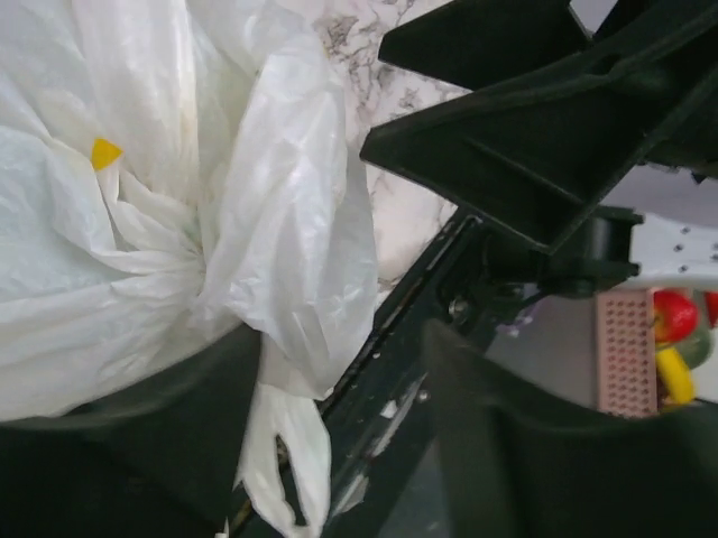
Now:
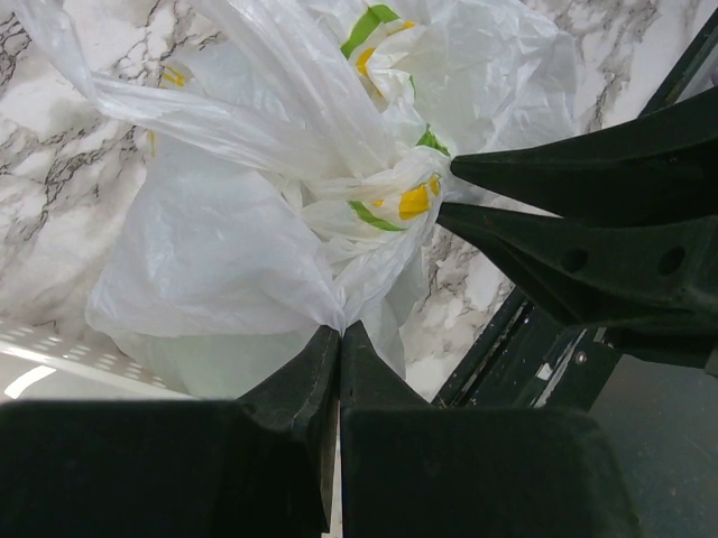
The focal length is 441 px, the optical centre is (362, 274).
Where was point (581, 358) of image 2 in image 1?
[425, 396]
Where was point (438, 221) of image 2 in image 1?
moved
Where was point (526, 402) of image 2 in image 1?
[370, 443]
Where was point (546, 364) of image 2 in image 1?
[392, 402]
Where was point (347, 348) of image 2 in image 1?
on the gripper
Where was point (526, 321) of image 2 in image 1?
[376, 356]
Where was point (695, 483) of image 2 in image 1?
hidden
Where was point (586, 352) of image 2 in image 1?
[428, 390]
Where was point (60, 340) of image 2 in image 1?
out of view
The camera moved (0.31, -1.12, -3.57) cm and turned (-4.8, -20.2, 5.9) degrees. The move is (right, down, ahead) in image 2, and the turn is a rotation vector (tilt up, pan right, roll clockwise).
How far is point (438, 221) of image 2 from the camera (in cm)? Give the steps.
Match in image 1: it moved, so can't triangulate
Depth by eye ≈ 19.4 cm
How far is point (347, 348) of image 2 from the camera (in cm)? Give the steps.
Match in image 1: it moves with the camera, so can't triangulate
Depth by eye ≈ 11.3 cm
